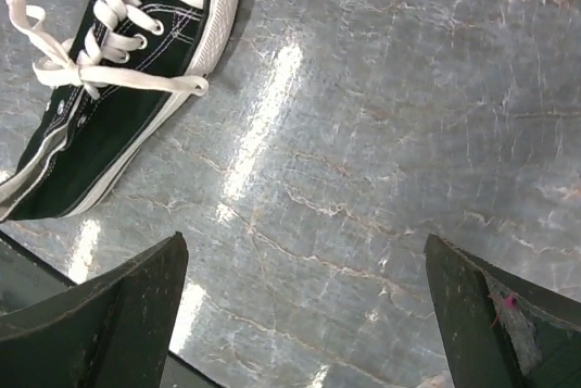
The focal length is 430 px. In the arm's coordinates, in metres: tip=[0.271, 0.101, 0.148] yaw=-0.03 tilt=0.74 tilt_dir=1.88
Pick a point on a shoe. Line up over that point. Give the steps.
Shoe: pixel (159, 15)
Going straight down, the gripper lands at: (367, 183)
Gap right in the picture ~ -0.122 m
Gap up in the picture ~ 0.103 m
Picture right, in the arm's axes = (cos(yaw), sin(yaw)) = (cos(-0.03), sin(-0.03)) = (1.000, -0.030)
Picture up, in the arm's axes = (-sin(yaw), cos(yaw)) = (0.030, 1.000)
Move = gap right * picture right + gap up * picture up = -0.122 * (1.000, -0.030) + 0.103 * (0.030, 1.000) = (-0.119, 0.107) m
Target = tip + move = (0.271, 0.101) + (-0.119, 0.107) = (0.152, 0.208) m
Distance to move = sqrt((-0.119)**2 + 0.107**2) = 0.160 m
Lined up already (within 0.02 m)? 0.160 >= 0.02, so no
